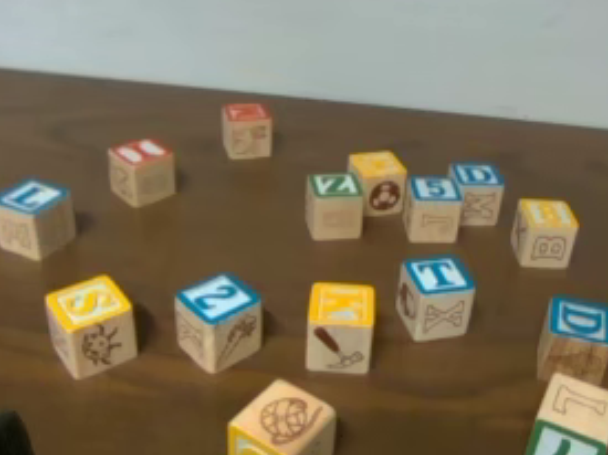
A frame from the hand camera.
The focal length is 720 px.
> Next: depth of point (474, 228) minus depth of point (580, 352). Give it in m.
0.119 m
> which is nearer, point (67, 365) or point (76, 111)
point (67, 365)
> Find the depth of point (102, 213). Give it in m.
0.451 m
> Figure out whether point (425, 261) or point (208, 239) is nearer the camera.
point (425, 261)
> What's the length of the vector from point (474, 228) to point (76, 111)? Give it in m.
0.323 m
